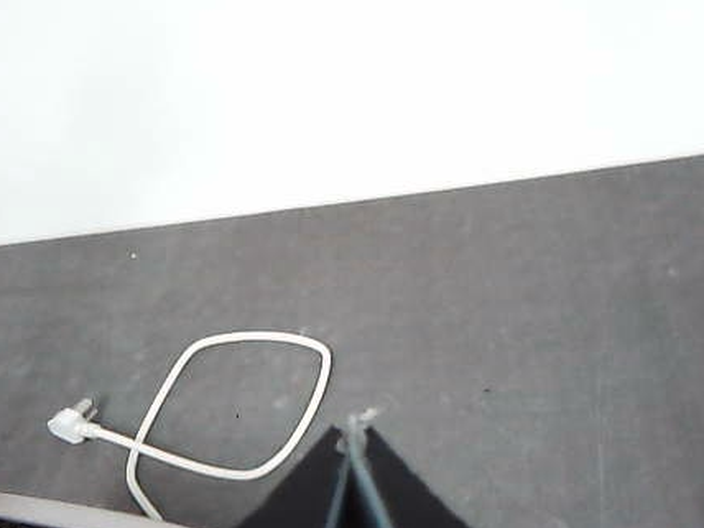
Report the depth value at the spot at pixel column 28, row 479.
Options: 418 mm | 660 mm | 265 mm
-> 660 mm
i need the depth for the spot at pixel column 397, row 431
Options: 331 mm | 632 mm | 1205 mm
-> 632 mm
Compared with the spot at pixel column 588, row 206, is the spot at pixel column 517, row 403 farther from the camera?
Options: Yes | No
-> No
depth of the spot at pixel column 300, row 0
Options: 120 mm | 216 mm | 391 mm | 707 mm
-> 707 mm
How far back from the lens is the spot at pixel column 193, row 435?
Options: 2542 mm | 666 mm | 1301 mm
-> 666 mm
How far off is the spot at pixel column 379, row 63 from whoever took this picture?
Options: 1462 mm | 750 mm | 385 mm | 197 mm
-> 750 mm
